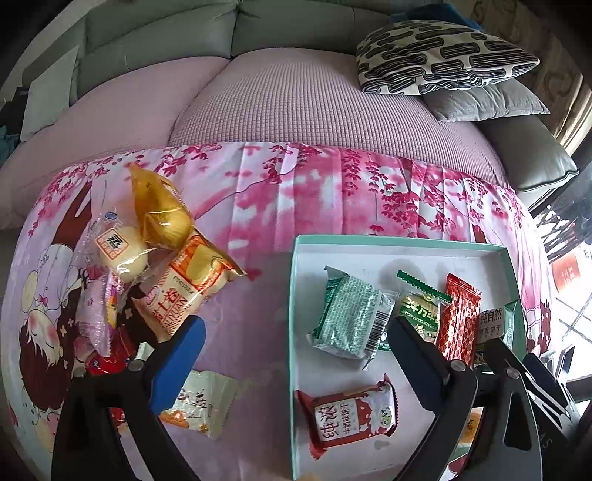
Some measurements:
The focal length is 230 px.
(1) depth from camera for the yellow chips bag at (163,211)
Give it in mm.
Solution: 168
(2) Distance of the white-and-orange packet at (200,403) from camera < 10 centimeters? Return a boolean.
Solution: false
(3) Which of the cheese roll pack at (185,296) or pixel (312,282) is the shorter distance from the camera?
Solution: cheese roll pack at (185,296)
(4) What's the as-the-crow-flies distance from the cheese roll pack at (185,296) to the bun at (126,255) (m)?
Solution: 0.077
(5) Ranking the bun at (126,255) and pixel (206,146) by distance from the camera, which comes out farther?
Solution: pixel (206,146)
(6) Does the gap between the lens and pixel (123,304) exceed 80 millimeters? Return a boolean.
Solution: true
